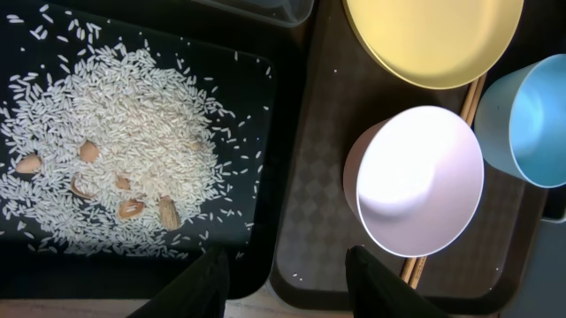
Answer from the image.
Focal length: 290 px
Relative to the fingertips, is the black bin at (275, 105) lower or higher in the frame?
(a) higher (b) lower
a
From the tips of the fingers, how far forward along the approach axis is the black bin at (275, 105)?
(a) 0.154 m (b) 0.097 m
a
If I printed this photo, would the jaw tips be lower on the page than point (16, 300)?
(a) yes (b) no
b
